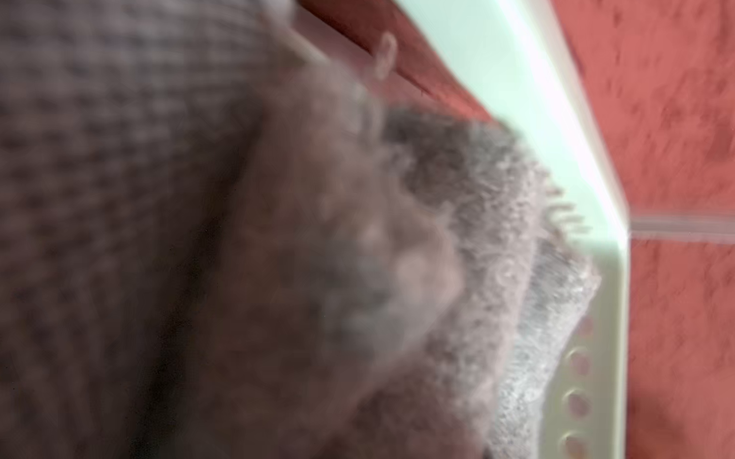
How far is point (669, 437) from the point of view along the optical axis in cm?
60.0

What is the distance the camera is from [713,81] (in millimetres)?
128

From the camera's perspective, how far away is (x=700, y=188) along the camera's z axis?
31.0 centimetres

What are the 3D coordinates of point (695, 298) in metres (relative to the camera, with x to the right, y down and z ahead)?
(0.625, 0.124, 0.578)

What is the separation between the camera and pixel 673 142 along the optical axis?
200 millimetres

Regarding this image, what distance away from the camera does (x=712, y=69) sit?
0.120 m

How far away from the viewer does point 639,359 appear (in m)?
0.638

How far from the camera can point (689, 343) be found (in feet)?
1.911

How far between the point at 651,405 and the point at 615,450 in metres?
0.732

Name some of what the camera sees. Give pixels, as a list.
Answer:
- grey scarf (289,267)

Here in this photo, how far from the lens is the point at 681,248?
0.595 metres

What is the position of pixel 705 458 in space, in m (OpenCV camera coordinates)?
(0.607, 0.385, 0.563)

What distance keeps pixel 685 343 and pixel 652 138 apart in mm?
626

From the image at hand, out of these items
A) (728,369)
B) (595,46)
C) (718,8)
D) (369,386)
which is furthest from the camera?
(728,369)

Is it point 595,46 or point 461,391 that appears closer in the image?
point 461,391

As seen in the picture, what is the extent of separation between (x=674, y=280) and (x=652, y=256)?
0.179 feet

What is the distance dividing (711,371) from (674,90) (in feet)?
2.323

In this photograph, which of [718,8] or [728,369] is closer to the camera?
[718,8]
